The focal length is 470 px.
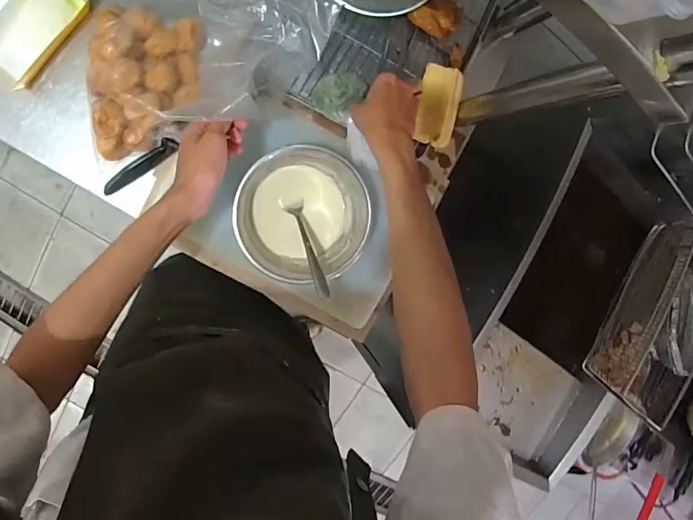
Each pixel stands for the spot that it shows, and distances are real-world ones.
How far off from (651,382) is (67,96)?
1462 mm

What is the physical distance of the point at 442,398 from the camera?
0.404 meters

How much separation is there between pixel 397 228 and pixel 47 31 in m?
0.564

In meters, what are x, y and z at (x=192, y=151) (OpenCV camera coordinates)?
(-0.159, -0.116, 0.459)

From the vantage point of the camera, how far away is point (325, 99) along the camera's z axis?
56.5 centimetres

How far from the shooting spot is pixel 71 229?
1.336m

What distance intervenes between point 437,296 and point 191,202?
265 mm

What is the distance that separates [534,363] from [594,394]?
0.199 metres

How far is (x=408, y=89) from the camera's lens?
0.547 metres

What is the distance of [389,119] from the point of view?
0.518 m

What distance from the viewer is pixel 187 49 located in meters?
0.552

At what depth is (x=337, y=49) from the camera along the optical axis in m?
0.624

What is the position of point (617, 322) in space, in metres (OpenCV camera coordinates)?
(0.495, 0.103, 0.730)

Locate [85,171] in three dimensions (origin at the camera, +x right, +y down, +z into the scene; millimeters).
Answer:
(-364, -130, 572)

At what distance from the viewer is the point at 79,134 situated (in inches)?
21.76

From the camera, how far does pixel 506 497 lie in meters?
0.309
